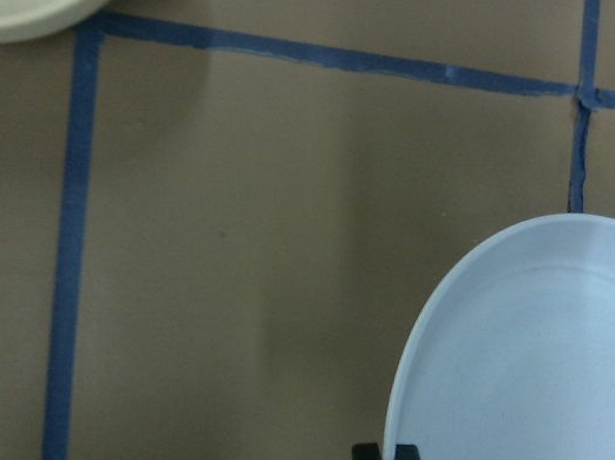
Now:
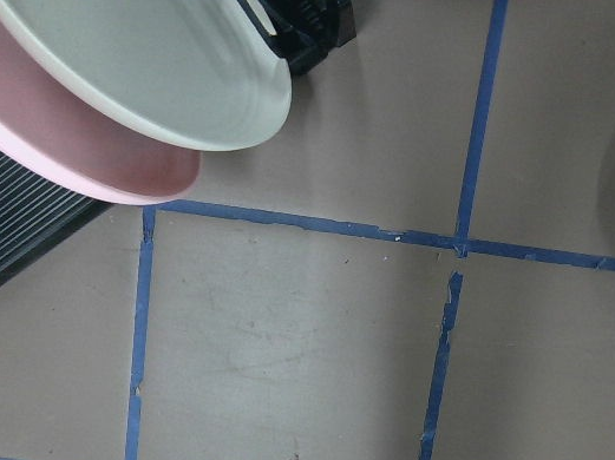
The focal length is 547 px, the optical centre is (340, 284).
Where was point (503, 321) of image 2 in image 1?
out of view
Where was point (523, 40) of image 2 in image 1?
[119, 239]
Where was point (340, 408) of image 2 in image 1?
out of view
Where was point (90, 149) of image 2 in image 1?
out of view
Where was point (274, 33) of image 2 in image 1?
out of view
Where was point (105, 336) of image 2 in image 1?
out of view
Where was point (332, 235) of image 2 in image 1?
out of view
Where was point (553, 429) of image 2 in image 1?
out of view
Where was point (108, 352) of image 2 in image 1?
out of view
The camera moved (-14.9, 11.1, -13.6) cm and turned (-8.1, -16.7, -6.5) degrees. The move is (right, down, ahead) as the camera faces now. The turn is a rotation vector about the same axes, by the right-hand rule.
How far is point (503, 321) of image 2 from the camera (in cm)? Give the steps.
Match in image 1: out of view, so can't triangulate
Depth by eye ≈ 42.3 cm
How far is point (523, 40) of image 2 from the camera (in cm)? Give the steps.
Match in image 1: (119, 239)
Lens distortion: small
With the camera's turn undone = (119, 239) rotated by (8.1, 16.7, 6.5) degrees = (297, 150)
Shift in x = 297 - 523 = -226 px
Pixels from centre = 297 - 340 = -43 px
Depth = (focal length · move right - pixels from centre · move ahead) / shift = (547 · (-14.9) - (-43) · (-13.6)) / (-226) = (-8150.3 - 584.8) / (-226) = -8735.1 / (-226) = 38.7 cm
